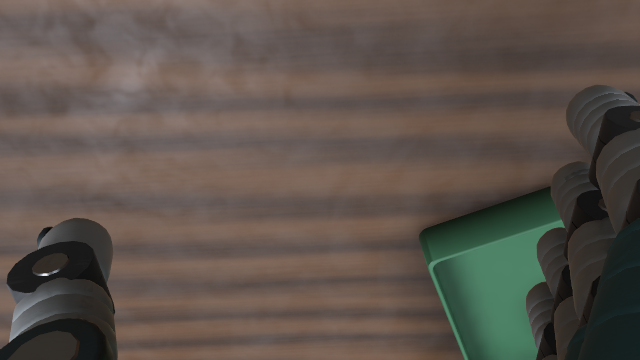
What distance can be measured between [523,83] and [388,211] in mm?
159

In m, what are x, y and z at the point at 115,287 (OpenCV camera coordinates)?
(-0.212, 0.111, 0.481)

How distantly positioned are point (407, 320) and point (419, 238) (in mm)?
119

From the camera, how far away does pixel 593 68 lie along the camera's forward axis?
370mm

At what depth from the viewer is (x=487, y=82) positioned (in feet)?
1.231

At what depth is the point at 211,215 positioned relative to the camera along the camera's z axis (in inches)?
17.21

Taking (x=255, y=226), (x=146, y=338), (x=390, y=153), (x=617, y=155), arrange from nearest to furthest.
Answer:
(x=617, y=155) < (x=390, y=153) < (x=255, y=226) < (x=146, y=338)

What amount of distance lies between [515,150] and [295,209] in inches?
8.00

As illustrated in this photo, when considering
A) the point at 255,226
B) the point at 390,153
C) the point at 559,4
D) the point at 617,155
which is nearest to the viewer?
the point at 617,155

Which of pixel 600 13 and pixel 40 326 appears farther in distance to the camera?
pixel 600 13

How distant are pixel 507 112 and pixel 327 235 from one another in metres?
0.196

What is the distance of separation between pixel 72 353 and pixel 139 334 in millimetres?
471

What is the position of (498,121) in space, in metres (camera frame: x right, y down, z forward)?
(0.151, -0.049, 0.392)

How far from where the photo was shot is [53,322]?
100mm

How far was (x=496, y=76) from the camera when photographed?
0.373 m

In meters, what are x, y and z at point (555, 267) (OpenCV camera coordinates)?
(0.068, 0.025, 0.134)

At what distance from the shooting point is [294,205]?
0.433 meters

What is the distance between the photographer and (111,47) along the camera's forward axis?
35.8 cm

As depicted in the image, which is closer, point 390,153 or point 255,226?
point 390,153

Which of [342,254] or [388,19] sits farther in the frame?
[342,254]

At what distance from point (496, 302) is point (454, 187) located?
15.4 centimetres

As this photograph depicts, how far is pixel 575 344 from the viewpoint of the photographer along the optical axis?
83mm

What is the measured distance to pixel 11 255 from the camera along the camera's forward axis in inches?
18.04
